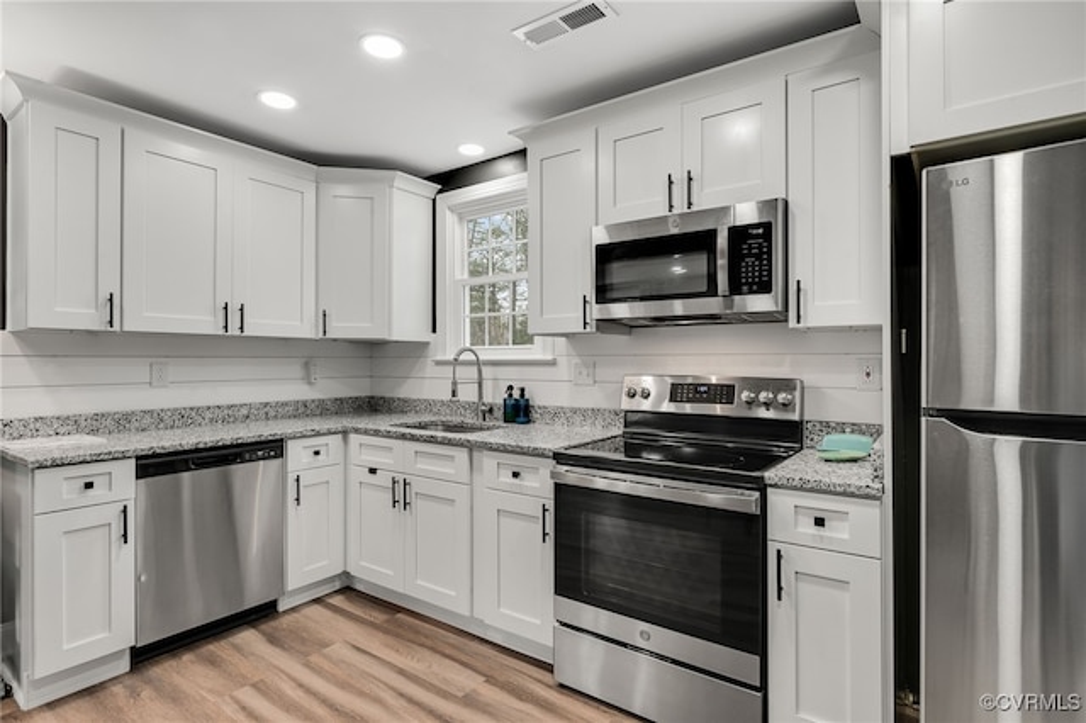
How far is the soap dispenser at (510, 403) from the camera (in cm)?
320.3
